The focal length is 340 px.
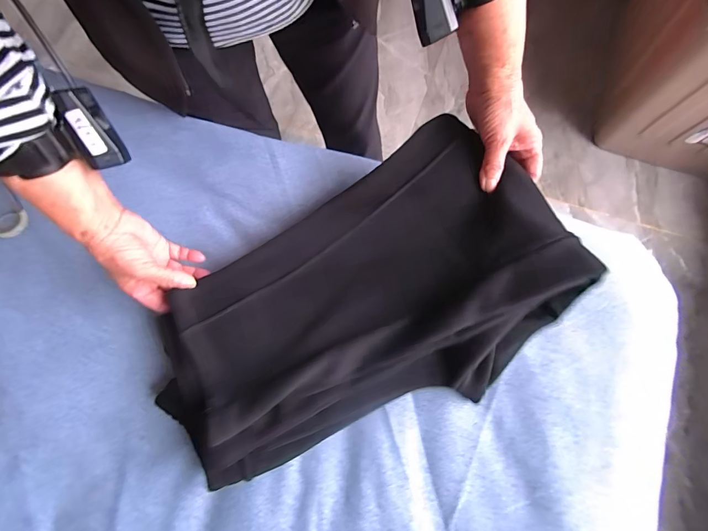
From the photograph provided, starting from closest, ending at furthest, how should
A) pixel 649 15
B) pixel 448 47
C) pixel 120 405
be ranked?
pixel 120 405 < pixel 649 15 < pixel 448 47

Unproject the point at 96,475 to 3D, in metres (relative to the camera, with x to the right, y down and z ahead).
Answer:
(-0.308, 0.251, 0.406)

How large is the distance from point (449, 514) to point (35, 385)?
1.717ft

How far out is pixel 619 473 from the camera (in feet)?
1.206

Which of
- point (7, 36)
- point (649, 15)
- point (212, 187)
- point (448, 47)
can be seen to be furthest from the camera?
point (448, 47)

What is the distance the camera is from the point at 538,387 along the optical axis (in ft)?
1.318

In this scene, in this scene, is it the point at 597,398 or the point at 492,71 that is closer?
the point at 492,71

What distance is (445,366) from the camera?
0.392m

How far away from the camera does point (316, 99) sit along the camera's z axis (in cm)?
61.2

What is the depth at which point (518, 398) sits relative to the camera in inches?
15.86

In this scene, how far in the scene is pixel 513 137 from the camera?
0.366 m

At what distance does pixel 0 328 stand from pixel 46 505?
0.230 meters

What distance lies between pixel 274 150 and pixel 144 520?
0.494 meters

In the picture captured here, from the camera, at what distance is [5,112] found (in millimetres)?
272

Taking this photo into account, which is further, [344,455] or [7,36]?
[344,455]

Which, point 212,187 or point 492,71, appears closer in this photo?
point 492,71

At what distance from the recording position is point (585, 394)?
393 millimetres

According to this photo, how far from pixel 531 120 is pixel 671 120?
0.939 meters

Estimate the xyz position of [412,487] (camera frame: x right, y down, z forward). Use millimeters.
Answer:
(66, 250, 382)

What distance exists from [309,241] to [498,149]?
9.38 inches

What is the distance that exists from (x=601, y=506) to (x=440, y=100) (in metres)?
1.163

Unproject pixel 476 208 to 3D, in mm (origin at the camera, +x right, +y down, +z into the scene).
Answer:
(141, -65, 391)

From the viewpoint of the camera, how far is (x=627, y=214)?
1060mm
